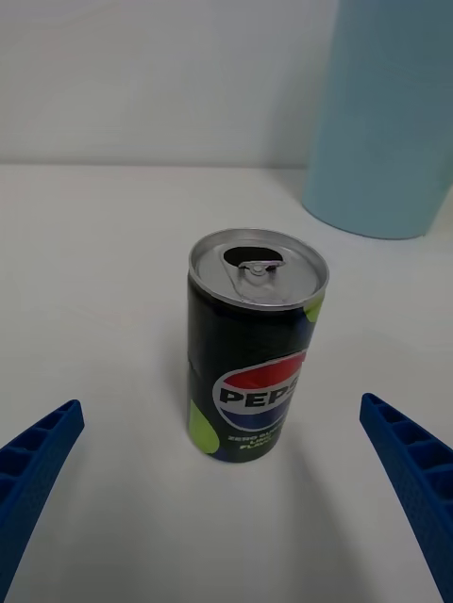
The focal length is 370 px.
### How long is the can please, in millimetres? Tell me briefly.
Maybe 105 millimetres.

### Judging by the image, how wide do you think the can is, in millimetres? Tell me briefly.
My estimate is 47 millimetres.

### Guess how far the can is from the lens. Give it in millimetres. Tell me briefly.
Estimated at 128 millimetres.

